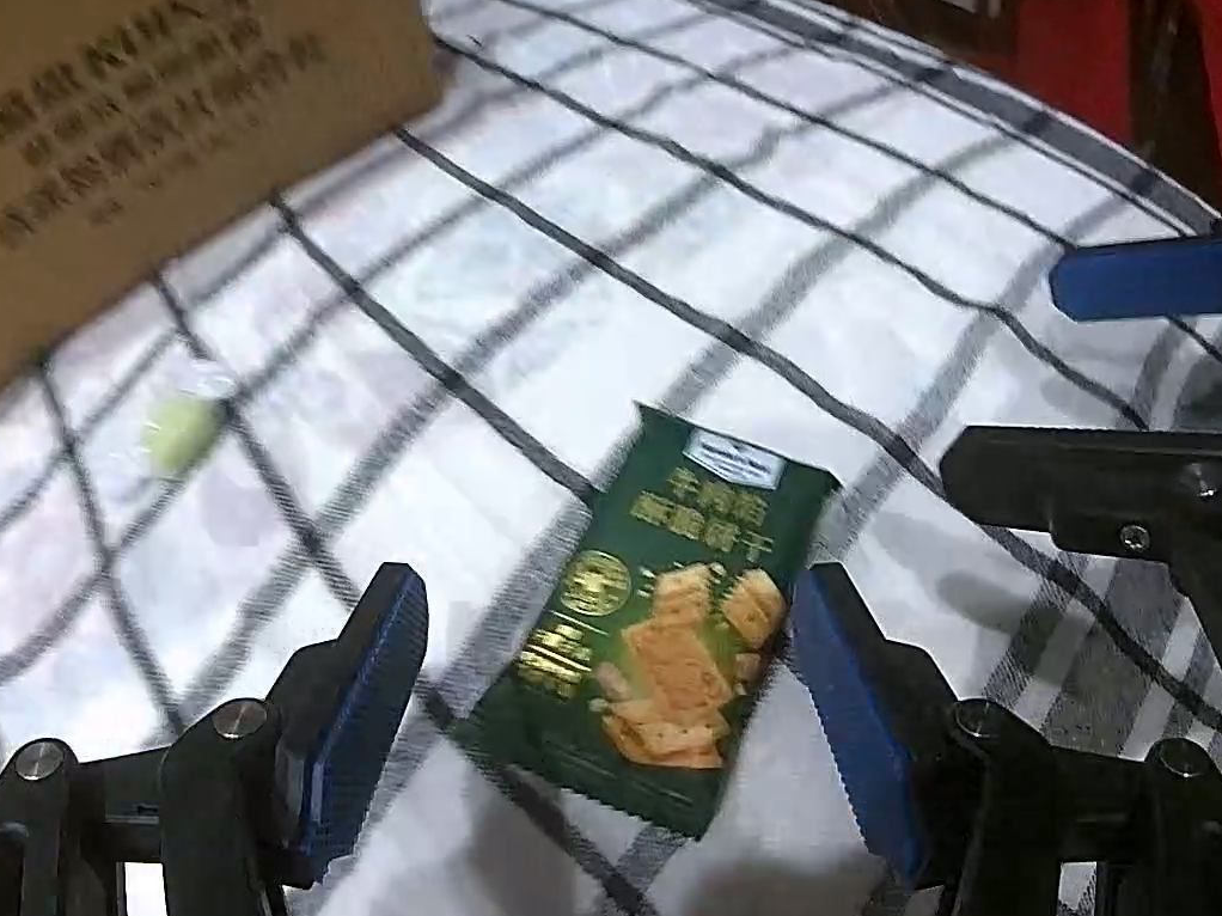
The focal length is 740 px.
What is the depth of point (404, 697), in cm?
10.3
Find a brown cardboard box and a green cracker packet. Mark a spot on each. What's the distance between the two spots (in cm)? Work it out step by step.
Brown cardboard box: pixel (196, 20), depth ~ 18.9 cm
Green cracker packet: pixel (628, 695), depth ~ 13.2 cm
Difference in the image plane ~ 22.4 cm
Depth difference = 18.9 - 13.2 = 5.7 cm
Straight-line distance = sqrt(difference in the image plane**2 + depth difference**2) = sqrt(22.4**2 + 5.7**2) = 23.1 cm
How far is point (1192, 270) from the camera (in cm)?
12.1
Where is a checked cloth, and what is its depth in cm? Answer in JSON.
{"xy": [714, 199], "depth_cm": 23.9}
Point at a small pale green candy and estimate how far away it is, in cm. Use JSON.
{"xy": [183, 425], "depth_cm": 18.0}
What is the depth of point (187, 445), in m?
0.18
